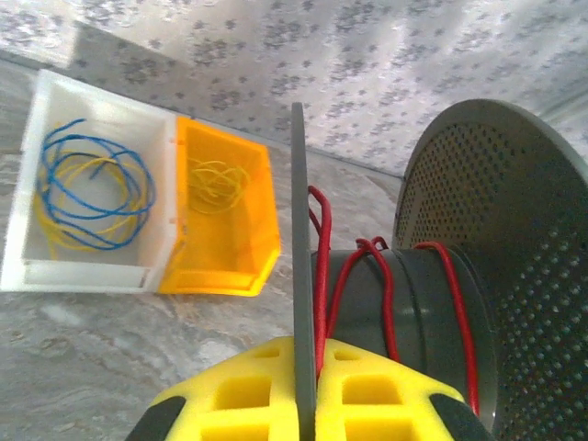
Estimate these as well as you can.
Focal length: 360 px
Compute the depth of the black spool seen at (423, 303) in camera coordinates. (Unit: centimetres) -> Approx. 11.8 cm
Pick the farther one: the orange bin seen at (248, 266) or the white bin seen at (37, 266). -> The orange bin
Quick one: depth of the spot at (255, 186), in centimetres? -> Approx. 44.9 cm
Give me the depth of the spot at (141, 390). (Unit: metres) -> Approx. 0.337 m
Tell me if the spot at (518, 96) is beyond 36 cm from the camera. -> Yep
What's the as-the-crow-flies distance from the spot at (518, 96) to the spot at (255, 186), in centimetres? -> Approx. 52.1 cm
